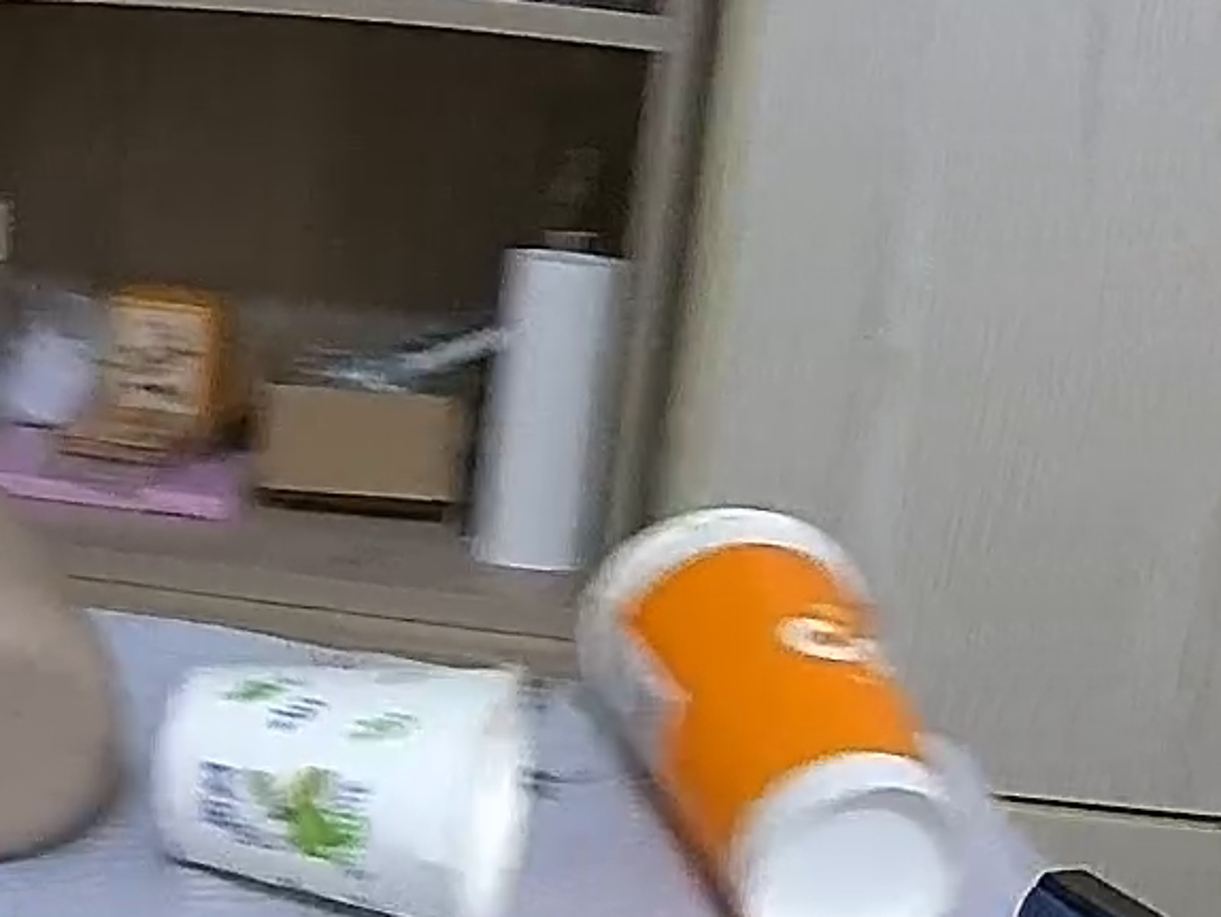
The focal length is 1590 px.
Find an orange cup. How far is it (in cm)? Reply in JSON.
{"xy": [724, 637], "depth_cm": 44.5}
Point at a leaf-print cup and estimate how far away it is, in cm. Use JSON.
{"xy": [345, 781], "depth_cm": 37.1}
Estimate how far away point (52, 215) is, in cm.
107.7
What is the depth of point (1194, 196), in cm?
70.3
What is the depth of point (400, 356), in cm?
103.3
